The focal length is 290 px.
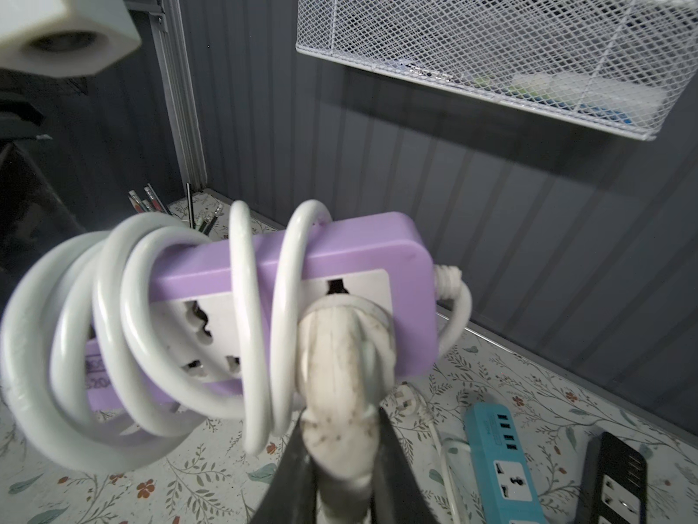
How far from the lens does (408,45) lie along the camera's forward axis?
1.073ft

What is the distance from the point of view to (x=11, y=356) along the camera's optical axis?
7.4 cm

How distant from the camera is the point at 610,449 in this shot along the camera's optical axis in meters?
0.376

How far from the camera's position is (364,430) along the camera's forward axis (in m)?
0.070

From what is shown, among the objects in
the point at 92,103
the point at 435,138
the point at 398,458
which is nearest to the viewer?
the point at 398,458

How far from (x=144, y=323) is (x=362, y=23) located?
0.374 metres

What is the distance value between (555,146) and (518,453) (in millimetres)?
361

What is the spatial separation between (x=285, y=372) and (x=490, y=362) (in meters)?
0.492

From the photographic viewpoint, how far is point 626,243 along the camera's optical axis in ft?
1.283

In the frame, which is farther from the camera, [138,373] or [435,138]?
[435,138]

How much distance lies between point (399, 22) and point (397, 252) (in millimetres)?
344

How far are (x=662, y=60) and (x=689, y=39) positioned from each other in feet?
0.057

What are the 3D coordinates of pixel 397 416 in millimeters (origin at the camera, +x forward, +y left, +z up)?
(402, -66, -195)

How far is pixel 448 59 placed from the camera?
0.313 meters

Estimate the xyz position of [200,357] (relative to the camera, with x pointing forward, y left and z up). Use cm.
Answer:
(10.1, 5.1, -3.1)

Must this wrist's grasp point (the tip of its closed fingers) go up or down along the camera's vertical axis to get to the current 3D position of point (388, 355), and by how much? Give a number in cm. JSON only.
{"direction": "up", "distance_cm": 2.5}

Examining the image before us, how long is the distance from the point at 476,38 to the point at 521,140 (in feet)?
0.512

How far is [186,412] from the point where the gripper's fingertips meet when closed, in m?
0.055

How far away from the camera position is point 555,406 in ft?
1.456

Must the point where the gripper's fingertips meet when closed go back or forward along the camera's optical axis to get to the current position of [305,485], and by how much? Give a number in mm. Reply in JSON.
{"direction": "back", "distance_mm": 35}

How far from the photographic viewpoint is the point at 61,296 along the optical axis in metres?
0.084

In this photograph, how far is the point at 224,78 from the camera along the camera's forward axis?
0.621m

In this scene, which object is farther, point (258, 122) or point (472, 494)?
point (258, 122)

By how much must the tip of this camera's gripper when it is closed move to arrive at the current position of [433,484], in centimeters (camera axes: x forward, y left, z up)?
(25.3, -9.9, -19.4)

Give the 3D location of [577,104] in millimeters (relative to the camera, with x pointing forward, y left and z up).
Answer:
(266, -208, 134)

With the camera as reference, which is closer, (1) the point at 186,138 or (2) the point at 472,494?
(2) the point at 472,494

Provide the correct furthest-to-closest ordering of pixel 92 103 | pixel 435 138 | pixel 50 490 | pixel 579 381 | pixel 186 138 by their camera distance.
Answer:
1. pixel 186 138
2. pixel 92 103
3. pixel 579 381
4. pixel 435 138
5. pixel 50 490
